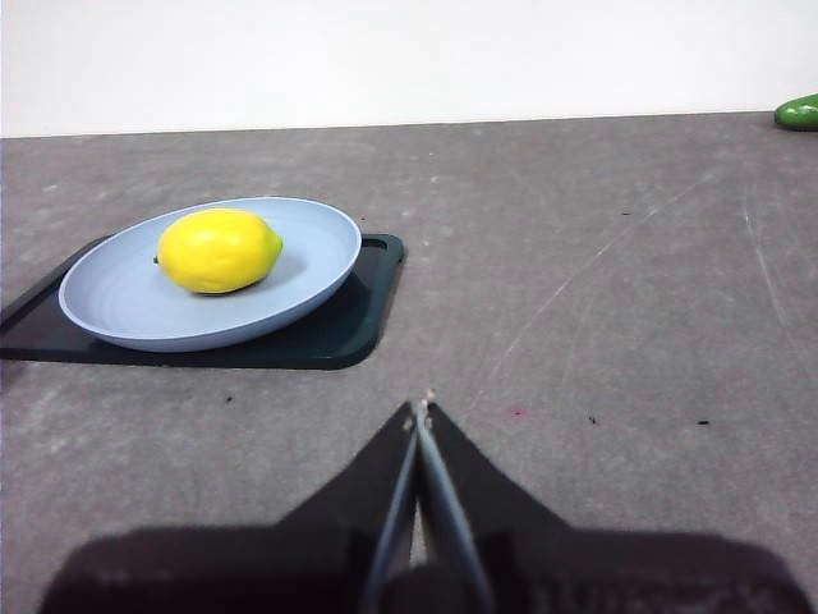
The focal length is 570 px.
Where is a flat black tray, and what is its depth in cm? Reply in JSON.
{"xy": [345, 328], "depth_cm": 36.8}
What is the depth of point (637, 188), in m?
0.532
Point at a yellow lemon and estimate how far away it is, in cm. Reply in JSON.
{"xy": [219, 248], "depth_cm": 37.2}
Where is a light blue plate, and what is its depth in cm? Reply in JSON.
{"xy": [114, 301], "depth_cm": 39.8}
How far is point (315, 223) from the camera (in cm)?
46.1
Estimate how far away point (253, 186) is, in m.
0.610
